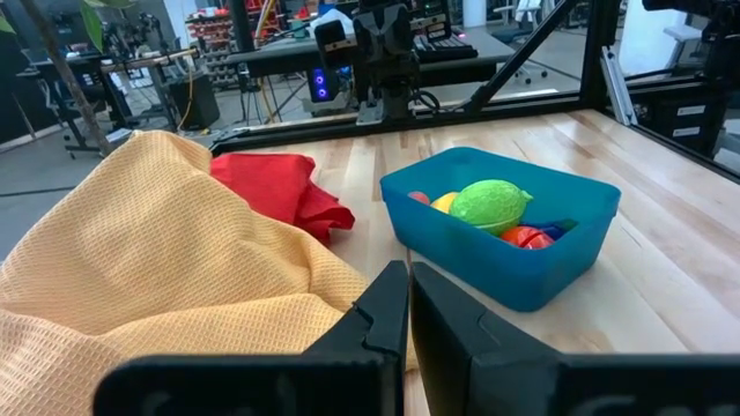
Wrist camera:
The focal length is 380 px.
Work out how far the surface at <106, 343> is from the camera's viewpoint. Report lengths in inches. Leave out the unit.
7.8
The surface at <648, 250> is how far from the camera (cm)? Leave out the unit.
36.3
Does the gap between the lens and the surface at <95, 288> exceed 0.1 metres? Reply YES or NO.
YES
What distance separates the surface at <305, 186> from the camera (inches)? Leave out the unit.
15.4
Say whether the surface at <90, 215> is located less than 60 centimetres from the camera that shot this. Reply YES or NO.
YES
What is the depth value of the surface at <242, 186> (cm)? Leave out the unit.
36.0
